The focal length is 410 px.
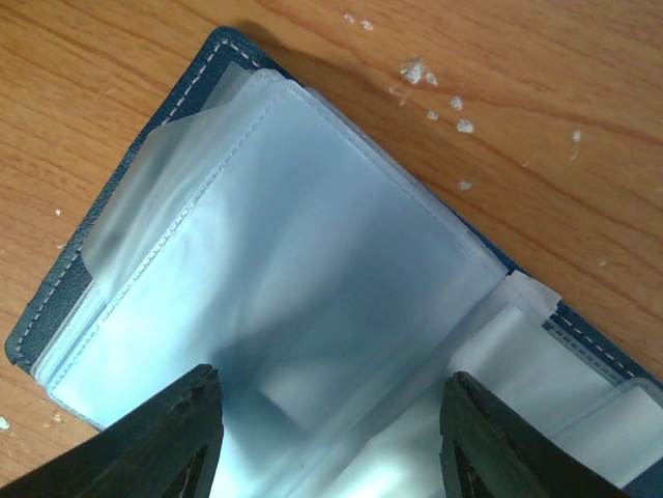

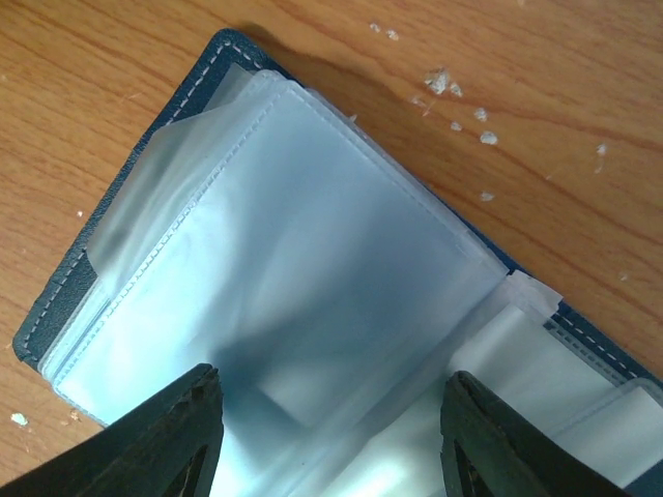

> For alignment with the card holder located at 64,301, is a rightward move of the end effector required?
no
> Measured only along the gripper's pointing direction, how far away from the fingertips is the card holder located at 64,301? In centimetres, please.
approximately 1.9 centimeters
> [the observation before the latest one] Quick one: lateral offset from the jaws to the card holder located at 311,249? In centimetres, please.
0.6 centimeters to the left
